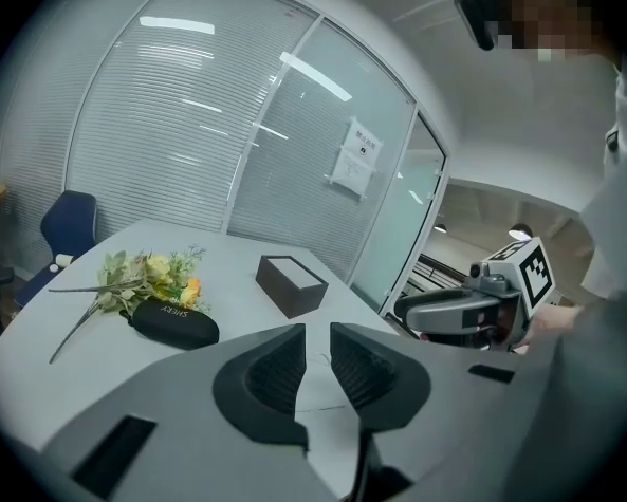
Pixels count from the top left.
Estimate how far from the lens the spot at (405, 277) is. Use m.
Roughly 1.995m
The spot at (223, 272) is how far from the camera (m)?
Roughly 0.498m
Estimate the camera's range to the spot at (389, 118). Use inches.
Roughly 39.3in
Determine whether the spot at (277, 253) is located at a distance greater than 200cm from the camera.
No
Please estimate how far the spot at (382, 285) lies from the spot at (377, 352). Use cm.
Roughly 207.9cm
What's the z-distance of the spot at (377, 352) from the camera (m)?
Roughly 0.066m
